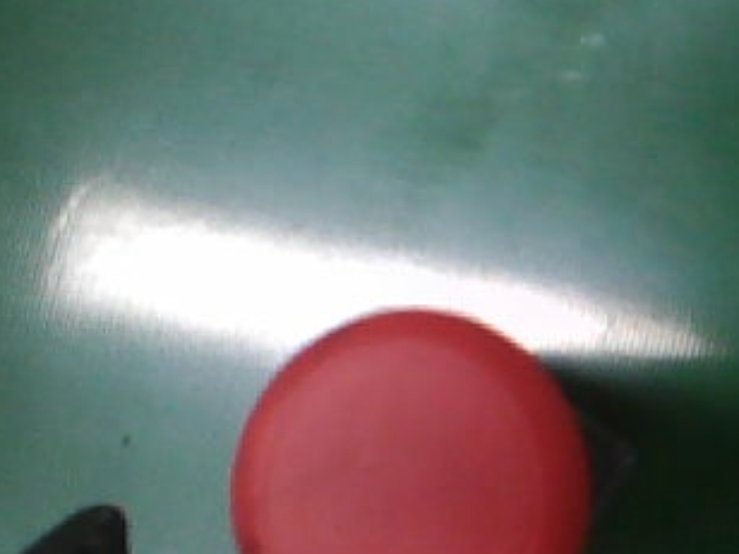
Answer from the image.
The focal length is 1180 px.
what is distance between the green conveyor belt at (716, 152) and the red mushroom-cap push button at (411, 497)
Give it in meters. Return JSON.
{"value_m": 0.100}
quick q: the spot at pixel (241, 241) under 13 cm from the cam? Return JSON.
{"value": false}
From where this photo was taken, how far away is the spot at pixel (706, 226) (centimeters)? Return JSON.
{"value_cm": 19.1}
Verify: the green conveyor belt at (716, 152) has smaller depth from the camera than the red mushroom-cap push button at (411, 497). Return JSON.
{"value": false}
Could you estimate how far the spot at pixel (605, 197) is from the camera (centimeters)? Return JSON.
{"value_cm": 19.6}
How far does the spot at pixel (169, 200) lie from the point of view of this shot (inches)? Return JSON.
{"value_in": 8.4}
